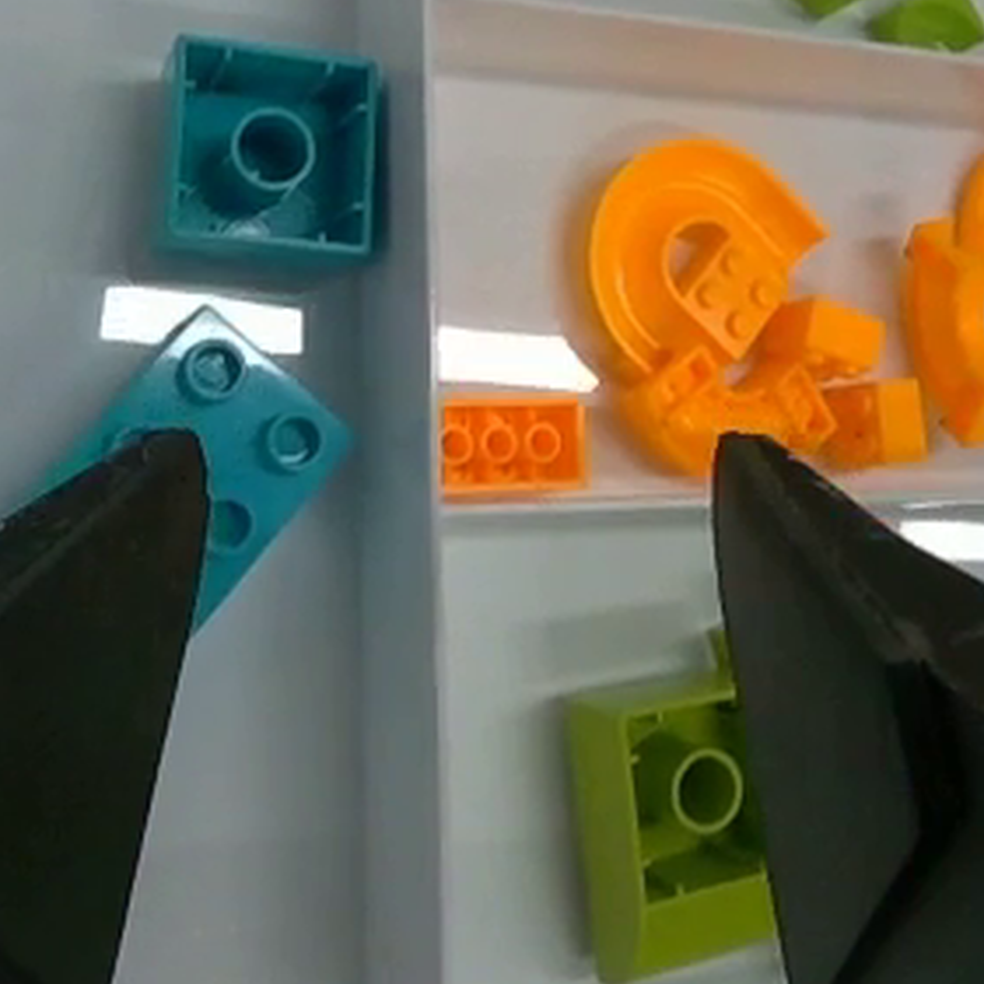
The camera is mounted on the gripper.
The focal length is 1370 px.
Is the small square teal-blue plastic brick @ <267, 127> too wide for the robot's fingers, which open to 13 mm?
(A) No
(B) Yes
B
Which direction on screen, down or up, brings the small square teal-blue plastic brick @ <267, 127> to the lime green lego @ <656, 765>?
(A) up
(B) down
B
For a robot that picked up the small square teal-blue plastic brick @ <267, 127>, which way would it carry it to reach the lime green lego @ <656, 765>, left or right in the frame?
(A) right
(B) left
A
